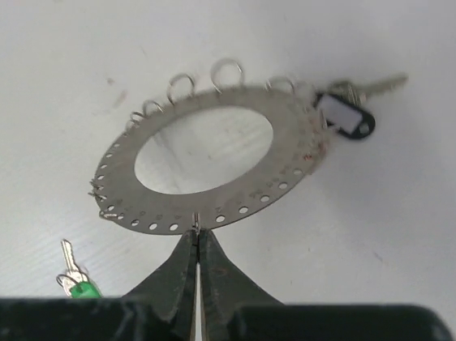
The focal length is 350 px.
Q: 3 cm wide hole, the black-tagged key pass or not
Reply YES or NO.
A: YES
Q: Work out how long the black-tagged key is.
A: 4.5 cm
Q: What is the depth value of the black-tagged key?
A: 24.3 cm
